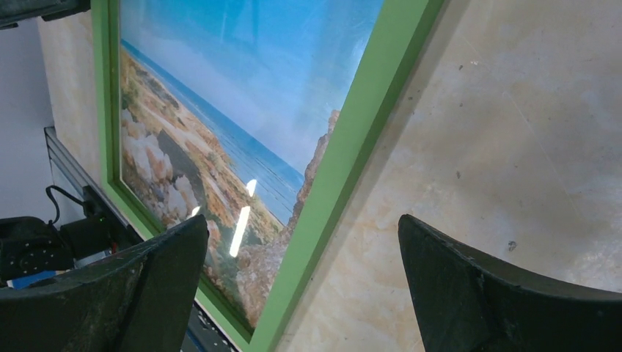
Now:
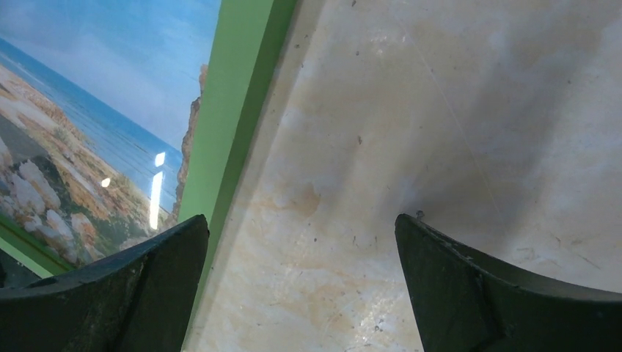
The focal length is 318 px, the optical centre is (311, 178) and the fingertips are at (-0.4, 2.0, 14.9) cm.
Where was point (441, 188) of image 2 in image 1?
[534, 221]
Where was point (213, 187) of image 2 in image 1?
[327, 207]
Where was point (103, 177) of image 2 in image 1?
[236, 192]
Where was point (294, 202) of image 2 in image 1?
[394, 225]
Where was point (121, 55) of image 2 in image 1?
[270, 101]
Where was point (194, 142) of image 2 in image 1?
[317, 169]
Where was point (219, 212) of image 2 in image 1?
[328, 229]
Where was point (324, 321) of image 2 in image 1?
[410, 342]
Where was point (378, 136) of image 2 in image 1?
[476, 172]
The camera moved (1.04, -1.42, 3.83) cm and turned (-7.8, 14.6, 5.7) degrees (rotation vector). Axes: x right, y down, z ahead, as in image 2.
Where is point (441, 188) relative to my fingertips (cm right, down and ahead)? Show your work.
Same point in image 1: (534, 221)
Lens distortion: small
Without the rotation = (534, 221) rotated by (7.8, -14.6, -5.7) degrees = (430, 159)
Parallax in y = 159 − 188 = -29 px
Pixels from centre = 159 − 178 = -19 px
Depth = (focal length × move down − pixels from centre × move ahead) ÷ parallax = (318 × (-1.42) − (-19) × 3.83) ÷ (-29) = (-451.56 − (-72.77)) ÷ (-29) = -378.79 ÷ (-29) = 13.1 cm
Right of the camera = (x − centre x) × depth ÷ focal length = (441 − 311) × 13.1 ÷ 318 = 5.4 cm
Down from the camera = (y − centre y) × depth ÷ focal length = (188 − 178) × 13.1 ÷ 318 = 0.4 cm
From the fingertips = (right, down, depth) − fingertips = (5.4, 0.4, 13.1) − (-0.4, 2.0, 14.9) = (5.8, -1.6, -1.8) cm
Between the fingers? no
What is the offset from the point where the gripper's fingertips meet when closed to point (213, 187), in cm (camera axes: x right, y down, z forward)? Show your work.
Same point in image 1: (327, 207)
Lens distortion: small
Without the rotation = (327, 207) rotated by (7.8, -14.6, -5.7) degrees = (246, 166)
Parallax in x = 246 − 213 = 33 px
Pixels from centre = 246 − 311 = -65 px
Depth = (focal length × move right − pixels from centre × move ahead) ÷ parallax = (318 × 1.04 − (-65) × 3.83) ÷ 33 = (330.72 − (-248.95)) ÷ 33 = 579.67 ÷ 33 = 17.6 cm
Right of the camera = (x − centre x) × depth ÷ focal length = (213 − 311) × 17.6 ÷ 318 = -5.4 cm
Down from the camera = (y − centre y) × depth ÷ focal length = (187 − 178) × 17.6 ÷ 318 = 0.5 cm
From the fingertips = (right, down, depth) − fingertips = (-5.4, 0.5, 17.6) − (-0.4, 2.0, 14.9) = (-5.0, -1.5, 2.7) cm
Between the fingers? no
